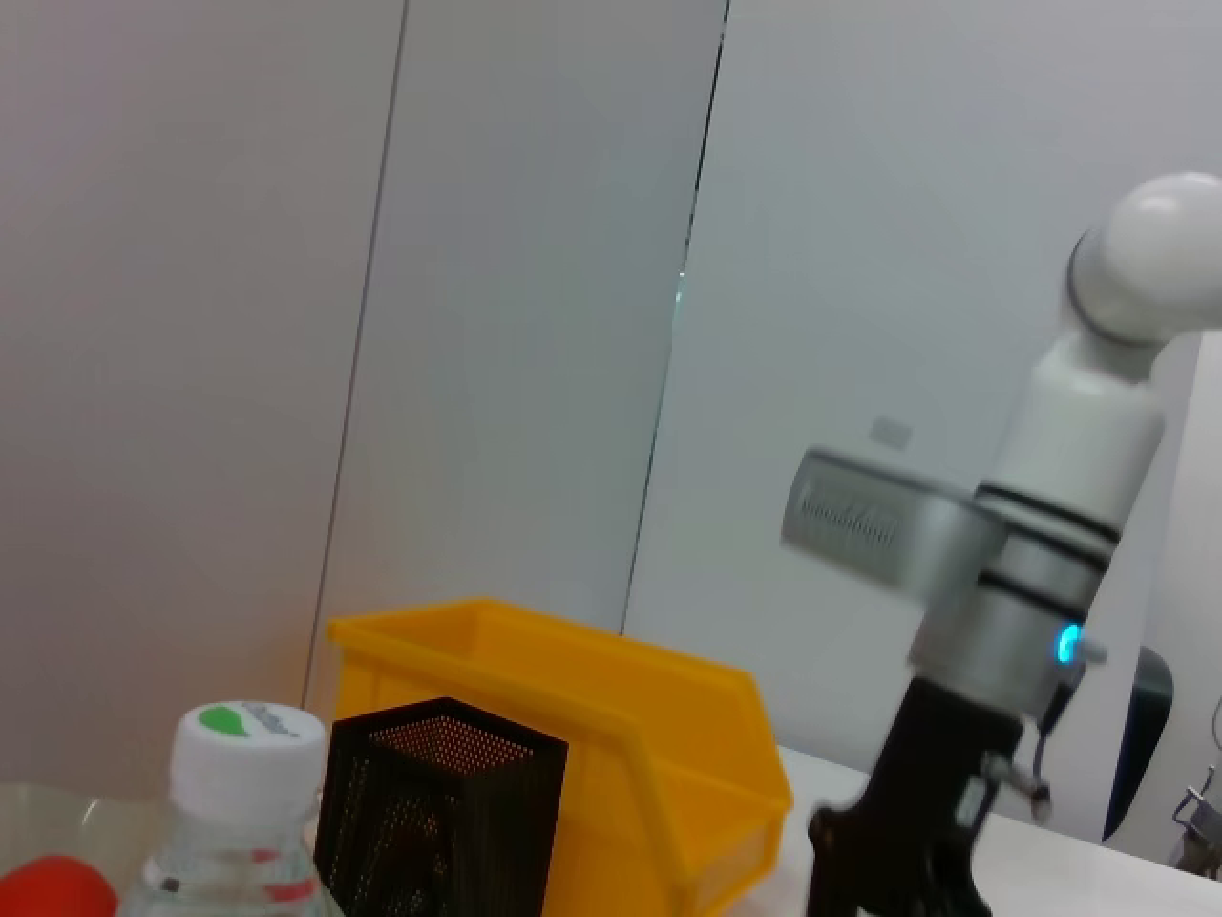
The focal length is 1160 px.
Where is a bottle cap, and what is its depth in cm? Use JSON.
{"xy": [249, 759], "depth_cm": 24.9}
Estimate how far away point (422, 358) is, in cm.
68.5
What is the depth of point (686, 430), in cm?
98.2
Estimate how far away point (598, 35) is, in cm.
79.2
